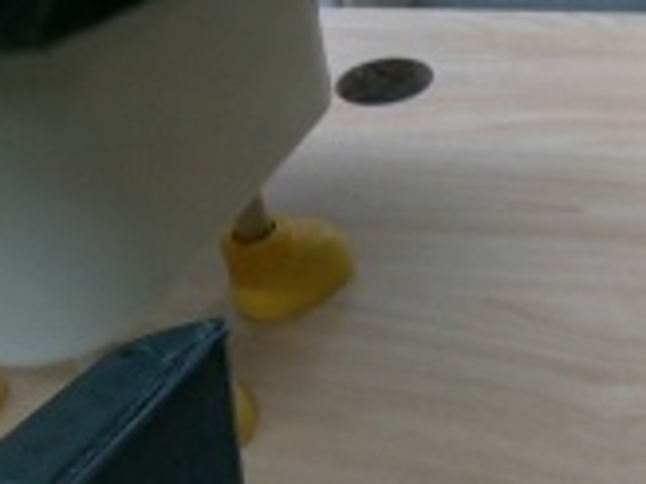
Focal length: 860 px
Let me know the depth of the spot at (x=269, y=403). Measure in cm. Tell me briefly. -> Close to 28.4cm.
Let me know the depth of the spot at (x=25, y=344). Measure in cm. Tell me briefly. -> Close to 22.6cm.
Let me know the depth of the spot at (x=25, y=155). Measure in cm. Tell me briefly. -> Close to 19.9cm.
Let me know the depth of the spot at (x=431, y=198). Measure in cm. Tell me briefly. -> Close to 35.3cm.
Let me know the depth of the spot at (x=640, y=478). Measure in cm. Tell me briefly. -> Close to 22.6cm.
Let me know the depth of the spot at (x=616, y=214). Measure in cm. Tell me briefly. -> Close to 32.0cm.
